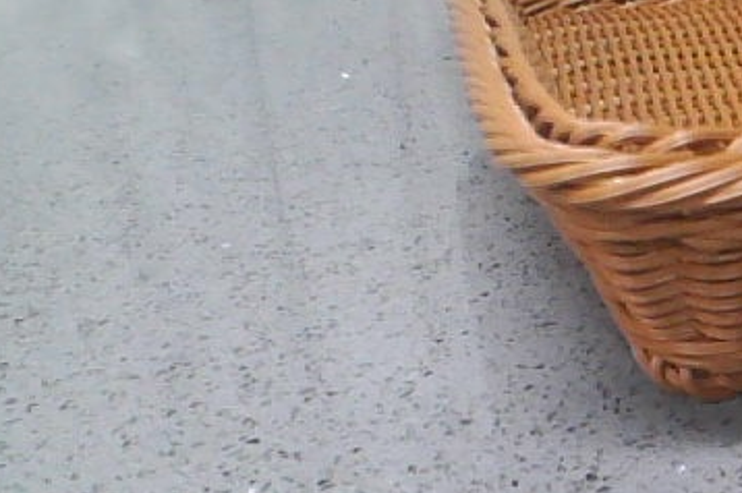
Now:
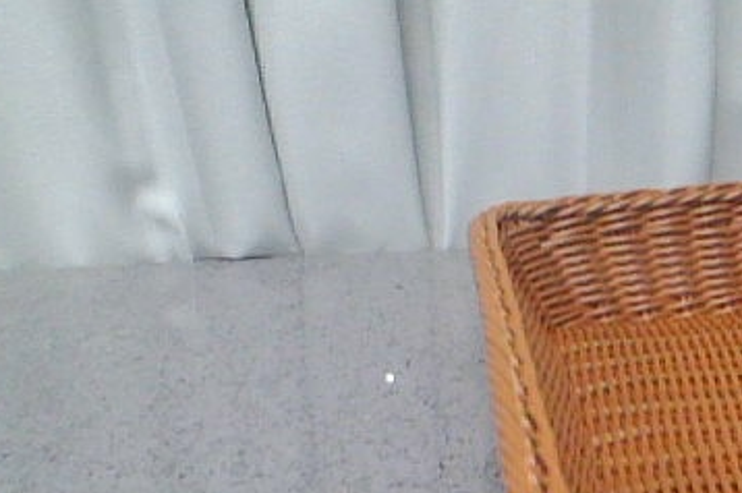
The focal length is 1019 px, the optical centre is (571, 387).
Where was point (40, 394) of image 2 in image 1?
out of view
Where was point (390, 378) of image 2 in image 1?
[351, 80]
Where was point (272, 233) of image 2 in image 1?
out of view
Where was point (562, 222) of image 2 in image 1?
out of view
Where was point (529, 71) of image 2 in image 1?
out of view
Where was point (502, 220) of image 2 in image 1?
out of view
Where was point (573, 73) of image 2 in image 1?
out of view
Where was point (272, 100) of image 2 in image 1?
out of view
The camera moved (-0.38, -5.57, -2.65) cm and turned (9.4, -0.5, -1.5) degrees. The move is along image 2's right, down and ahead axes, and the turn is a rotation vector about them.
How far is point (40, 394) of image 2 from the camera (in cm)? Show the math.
In image 1: out of view, so can't triangulate
Depth by eye ≈ 46.2 cm
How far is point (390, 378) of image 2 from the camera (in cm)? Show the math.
In image 1: (351, 80)
Lens distortion: small
Corrected for the turn = (351, 80) rotated by (-9.4, 0.5, 1.5) degrees = (373, 250)
Disparity in y = 250 - 378 = -128 px
Pixels from centre = 250 - 387 = -137 px
Depth = (focal length * move down - pixels from centre * move ahead) / disparity = (1019 * (-5.57) - (-137) * (-2.65)) / (-128) = (-5675.83 - 363.05) / (-128) = -6038.88 / (-128) = 47.2 cm
